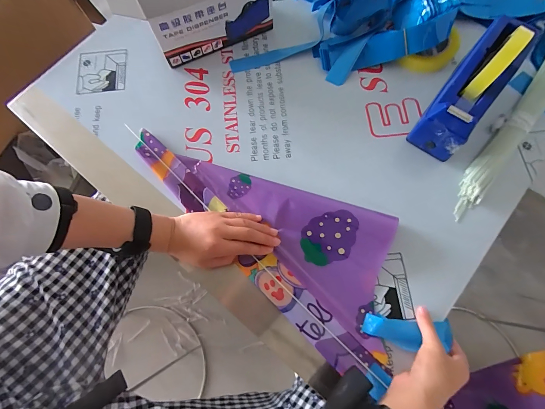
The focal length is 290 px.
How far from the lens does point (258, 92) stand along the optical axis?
20.36 inches

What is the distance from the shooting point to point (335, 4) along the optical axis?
0.525 m

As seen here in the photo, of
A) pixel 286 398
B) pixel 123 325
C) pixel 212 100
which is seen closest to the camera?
pixel 286 398

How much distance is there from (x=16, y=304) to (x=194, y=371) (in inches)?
21.18

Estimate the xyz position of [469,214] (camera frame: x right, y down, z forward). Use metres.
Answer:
(0.301, 0.016, 0.439)

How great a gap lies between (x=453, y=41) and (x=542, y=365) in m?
0.524

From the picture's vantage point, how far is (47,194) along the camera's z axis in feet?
0.928

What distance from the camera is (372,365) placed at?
379 mm

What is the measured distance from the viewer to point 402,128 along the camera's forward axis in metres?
0.487

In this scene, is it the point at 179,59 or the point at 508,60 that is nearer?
the point at 508,60

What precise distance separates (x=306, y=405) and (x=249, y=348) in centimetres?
45.0

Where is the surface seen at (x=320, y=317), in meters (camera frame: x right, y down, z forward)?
(0.067, 0.157, 0.402)

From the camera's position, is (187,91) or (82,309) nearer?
(82,309)

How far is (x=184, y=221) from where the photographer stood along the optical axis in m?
0.419

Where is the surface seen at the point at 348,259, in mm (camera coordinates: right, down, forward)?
(110, 80, 421)

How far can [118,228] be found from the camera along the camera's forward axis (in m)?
0.349

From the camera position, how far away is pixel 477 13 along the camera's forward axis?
1.710 feet

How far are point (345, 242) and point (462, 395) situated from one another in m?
0.375

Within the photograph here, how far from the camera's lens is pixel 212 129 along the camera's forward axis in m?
0.500

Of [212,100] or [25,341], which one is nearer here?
[25,341]

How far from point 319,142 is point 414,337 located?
0.318 meters

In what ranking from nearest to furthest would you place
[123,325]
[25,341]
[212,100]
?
[25,341], [212,100], [123,325]

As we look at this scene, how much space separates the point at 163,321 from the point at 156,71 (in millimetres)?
679
